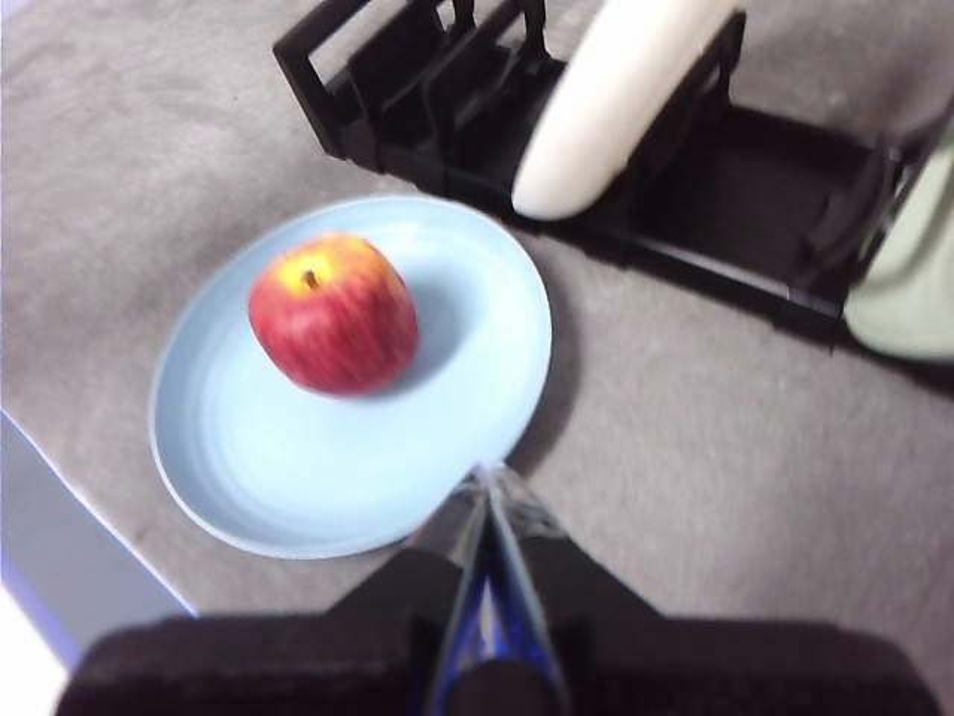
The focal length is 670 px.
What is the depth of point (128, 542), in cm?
31.9
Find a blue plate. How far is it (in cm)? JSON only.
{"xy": [289, 470], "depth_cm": 31.6}
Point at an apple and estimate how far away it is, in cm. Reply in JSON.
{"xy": [333, 316], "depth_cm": 27.9}
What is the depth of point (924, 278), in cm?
28.6
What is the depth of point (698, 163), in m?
0.36
